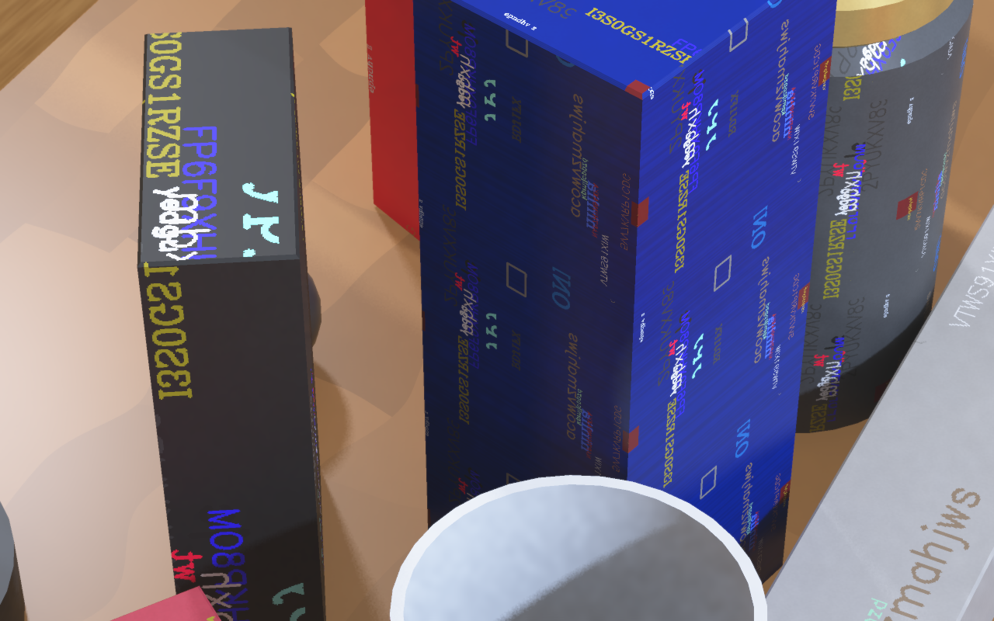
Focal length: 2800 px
1. Need depth of the box at (231, 321) from the camera. Roughly is fine.
631 mm.
2. depth check: the spot at (594, 190) beyond the spot at (82, 592)? Reply YES or NO.
NO.
3. what depth is the spot at (236, 480) at
Roughly is fine.
666 mm.
4. Is the spot at (874, 318) further away from the camera than the spot at (657, 397)? Reply YES or NO.
YES.
5. Can you tell how far the spot at (946, 227) is from the camera? Roughly is fine.
863 mm.
